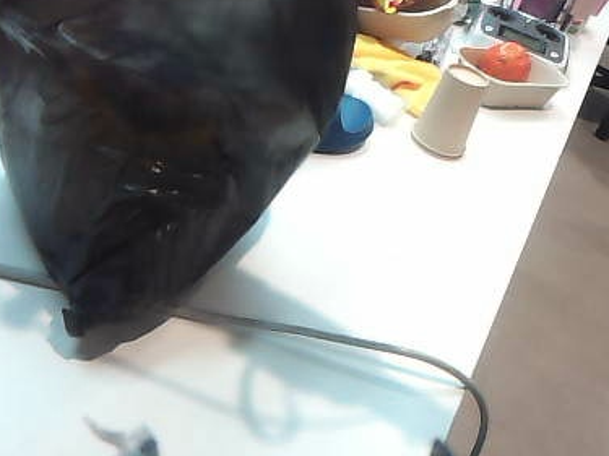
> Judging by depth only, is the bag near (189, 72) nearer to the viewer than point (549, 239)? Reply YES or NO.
YES
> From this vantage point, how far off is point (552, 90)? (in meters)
1.070 m
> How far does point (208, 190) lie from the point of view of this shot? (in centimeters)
50.0 cm
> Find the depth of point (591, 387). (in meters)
1.781 m
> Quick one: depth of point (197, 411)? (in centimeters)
51.4 cm
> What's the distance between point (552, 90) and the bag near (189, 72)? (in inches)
30.2 in
